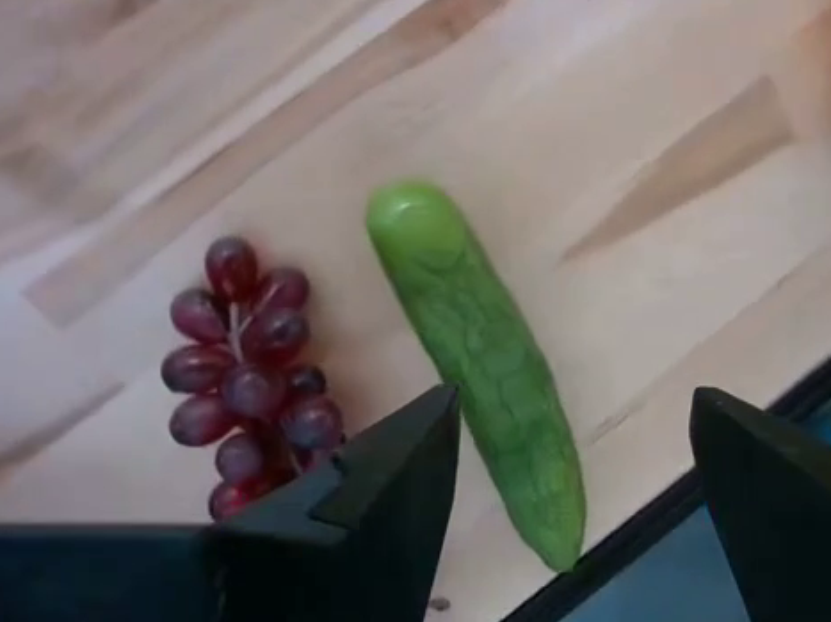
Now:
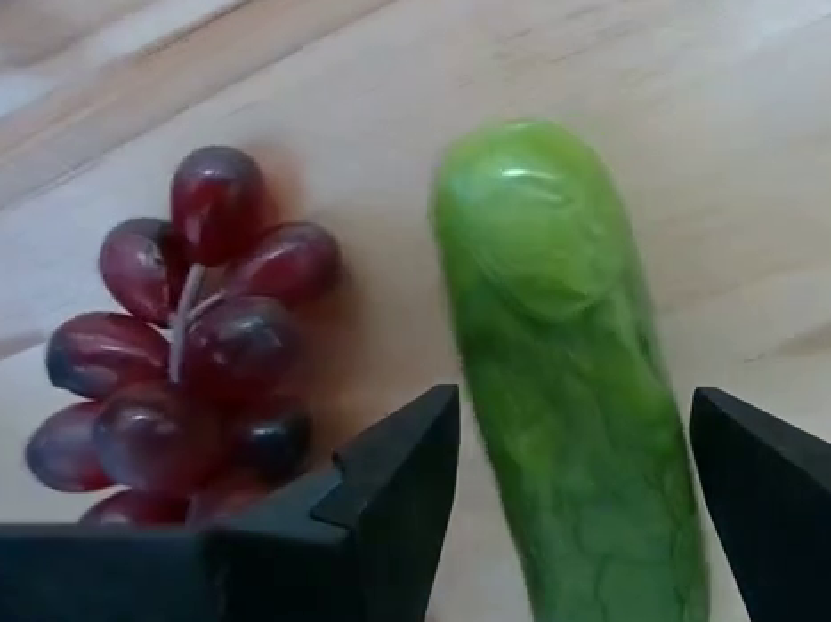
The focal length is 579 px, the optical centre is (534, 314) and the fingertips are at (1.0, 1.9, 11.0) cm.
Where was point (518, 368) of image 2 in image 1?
[433, 296]
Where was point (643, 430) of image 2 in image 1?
[499, 310]
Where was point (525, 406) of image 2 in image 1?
[440, 313]
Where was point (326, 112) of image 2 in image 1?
[279, 205]
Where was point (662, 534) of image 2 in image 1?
[521, 355]
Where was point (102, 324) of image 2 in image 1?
[186, 351]
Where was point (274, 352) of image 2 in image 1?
[299, 332]
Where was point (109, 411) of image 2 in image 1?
[228, 382]
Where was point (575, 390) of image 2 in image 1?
[462, 298]
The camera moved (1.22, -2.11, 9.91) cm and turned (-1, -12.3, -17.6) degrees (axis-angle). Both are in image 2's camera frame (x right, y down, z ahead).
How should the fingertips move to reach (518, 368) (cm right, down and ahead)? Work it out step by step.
Same point in image 1: (433, 296)
Lens distortion: small
Without the rotation = (433, 296) rotated by (1, 12.3, 17.6) degrees = (568, 276)
Shift in y = 276 - 368 = -92 px
Pixels from centre = 276 - 314 = -38 px
Depth = (focal length * move down - pixels from centre * move ahead) / shift = (579 * (-2.11) - (-38) * 9.91) / (-92) = (-1221.69 - (-376.58)) / (-92) = -845.11 / (-92) = 9.2 cm
Right of the camera = (x - centre x) * depth / focal length = (518 - 534) * 9.2 / 579 = -0.3 cm
Down from the camera = (y - centre y) * depth / focal length = (368 - 314) * 9.2 / 579 = 0.9 cm
Offset = (right, down, depth) - fingertips = (-0.3, 0.9, 9.2) - (1.0, 1.9, 11.0) = (-1.3, -1.0, -1.8) cm
Between the fingers? maybe
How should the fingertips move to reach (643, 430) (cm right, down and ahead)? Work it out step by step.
Same point in image 1: (499, 310)
Lens distortion: small
Without the rotation = (499, 310) rotated by (1, 12.3, 17.6) degrees = (627, 309)
Shift in y = 309 - 430 = -121 px
Pixels from centre = 309 - 314 = -5 px
Depth = (focal length * move down - pixels from centre * move ahead) / shift = (579 * (-2.11) - (-5) * 9.91) / (-121) = (-1221.69 - (-49.55)) / (-121) = -1172.14 / (-121) = 9.7 cm
Right of the camera = (x - centre x) * depth / focal length = (643 - 534) * 9.7 / 579 = 1.8 cm
Down from the camera = (y - centre y) * depth / focal length = (430 - 314) * 9.7 / 579 = 1.9 cm
Offset = (right, down, depth) - fingertips = (1.8, 1.9, 9.7) - (1.0, 1.9, 11.0) = (0.8, 0.0, -1.3) cm
Between the fingers? yes
